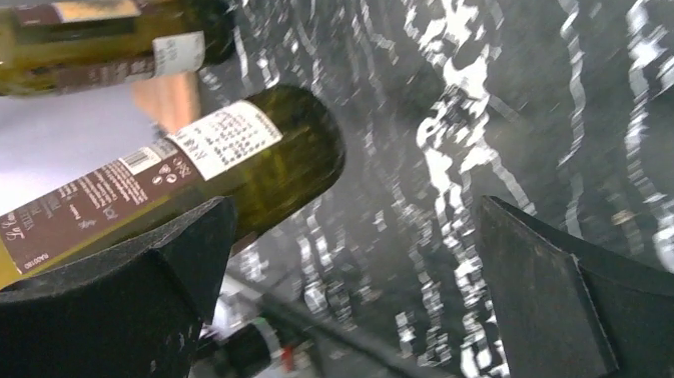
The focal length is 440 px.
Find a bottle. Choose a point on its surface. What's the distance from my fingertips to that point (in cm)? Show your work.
Where the fingertips would meet: at (354, 203), depth ≈ 14.9 cm
Bottle: at (54, 48), depth ≈ 33.0 cm
Ahead = object depth - fingertip depth = 33.0 - 14.9 = 18.1 cm
Right of the fingertips ≈ -23.3 cm
Down from the fingertips ≈ -9.5 cm
Distance = sqrt(ahead^2 + right^2 + down^2) = sqrt(18.1^2 + (-23.3)^2 + (-9.5)^2) = 31.0 cm
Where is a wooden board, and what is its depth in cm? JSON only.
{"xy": [163, 95], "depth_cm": 59.4}
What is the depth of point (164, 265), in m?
0.095
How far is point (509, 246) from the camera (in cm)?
11.5
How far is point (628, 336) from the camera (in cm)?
6.5
